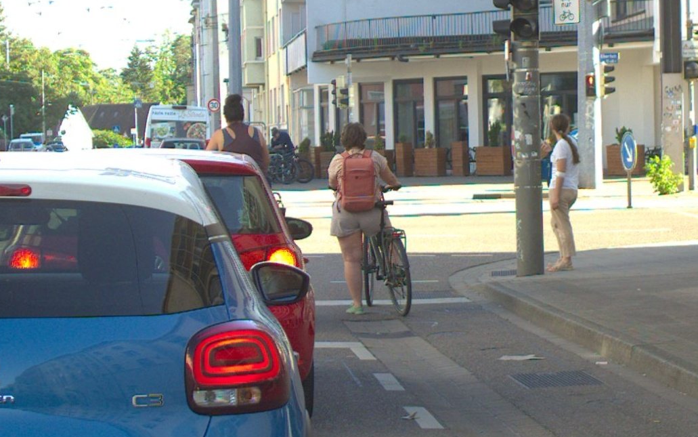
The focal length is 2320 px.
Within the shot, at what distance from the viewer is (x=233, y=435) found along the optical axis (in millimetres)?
5726

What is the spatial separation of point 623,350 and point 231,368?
34.4 ft

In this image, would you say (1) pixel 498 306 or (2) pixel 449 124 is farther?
(2) pixel 449 124

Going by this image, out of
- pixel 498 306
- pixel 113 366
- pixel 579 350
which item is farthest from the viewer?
pixel 498 306

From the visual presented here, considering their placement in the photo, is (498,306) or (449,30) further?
(449,30)

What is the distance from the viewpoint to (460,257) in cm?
2750

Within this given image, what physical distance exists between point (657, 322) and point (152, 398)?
11715 millimetres

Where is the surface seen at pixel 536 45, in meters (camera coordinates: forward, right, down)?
(65.53, 5.30, -4.87)

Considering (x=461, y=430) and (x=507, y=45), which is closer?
(x=461, y=430)

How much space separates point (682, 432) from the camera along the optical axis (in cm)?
1183

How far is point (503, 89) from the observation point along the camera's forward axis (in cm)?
7048

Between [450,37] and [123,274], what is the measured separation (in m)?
68.5

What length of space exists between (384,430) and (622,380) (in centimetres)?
268

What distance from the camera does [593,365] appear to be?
15459mm

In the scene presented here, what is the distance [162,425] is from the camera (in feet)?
18.5

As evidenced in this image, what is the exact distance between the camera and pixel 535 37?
2582 inches

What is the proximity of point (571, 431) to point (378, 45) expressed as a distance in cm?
6200

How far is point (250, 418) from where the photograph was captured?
578cm

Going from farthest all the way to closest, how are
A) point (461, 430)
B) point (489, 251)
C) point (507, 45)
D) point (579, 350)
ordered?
1. point (507, 45)
2. point (489, 251)
3. point (579, 350)
4. point (461, 430)

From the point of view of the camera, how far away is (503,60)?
70.4 metres

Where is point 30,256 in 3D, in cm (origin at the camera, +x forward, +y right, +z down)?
(569, -78, 9)

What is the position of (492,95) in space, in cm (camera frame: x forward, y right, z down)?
(7049, 437, -371)

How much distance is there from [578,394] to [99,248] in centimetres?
844
